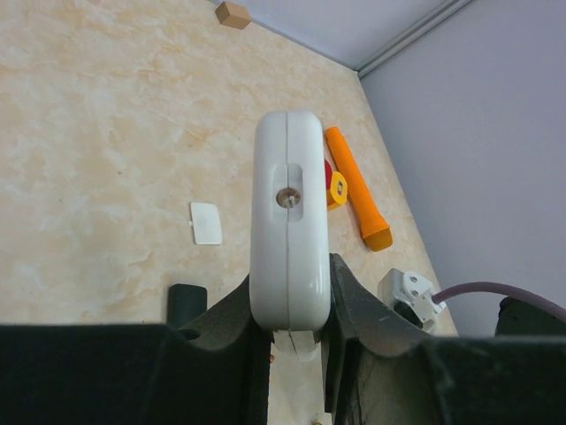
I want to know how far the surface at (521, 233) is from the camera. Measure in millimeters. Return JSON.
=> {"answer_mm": 747}
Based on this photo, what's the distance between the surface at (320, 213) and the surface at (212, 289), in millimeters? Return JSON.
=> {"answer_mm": 344}
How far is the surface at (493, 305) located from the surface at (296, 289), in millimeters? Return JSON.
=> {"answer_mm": 864}
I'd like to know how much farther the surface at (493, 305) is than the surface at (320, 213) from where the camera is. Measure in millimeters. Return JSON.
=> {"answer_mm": 710}
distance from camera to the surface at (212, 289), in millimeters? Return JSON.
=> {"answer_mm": 407}
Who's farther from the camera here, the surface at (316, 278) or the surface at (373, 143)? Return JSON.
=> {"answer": "surface at (373, 143)"}
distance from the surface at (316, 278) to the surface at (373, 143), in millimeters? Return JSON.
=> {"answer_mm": 804}
